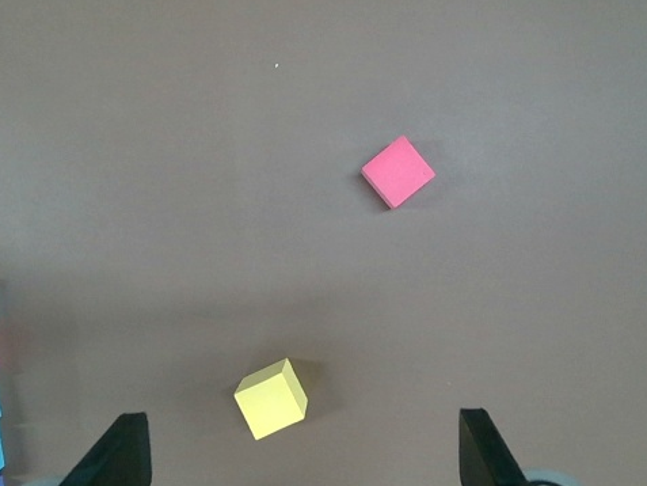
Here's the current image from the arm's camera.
**What planar nudge makes the fingers point straight at the red cube in mm?**
right by 77, then up by 74

**What is the forward (approach-axis) distance from the jaw tips to the red cube in mm? Leave out the unit.**
434

